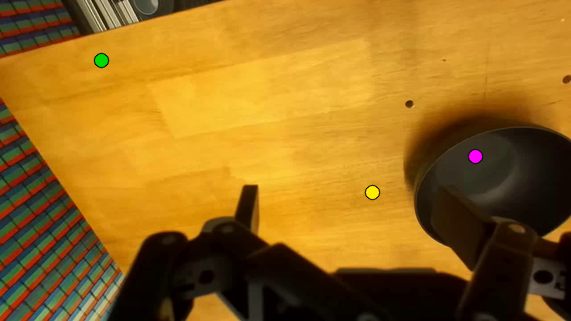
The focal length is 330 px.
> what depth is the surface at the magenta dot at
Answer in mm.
407
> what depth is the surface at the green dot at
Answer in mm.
406
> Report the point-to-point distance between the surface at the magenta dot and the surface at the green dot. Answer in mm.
479
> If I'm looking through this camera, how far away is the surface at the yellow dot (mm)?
460
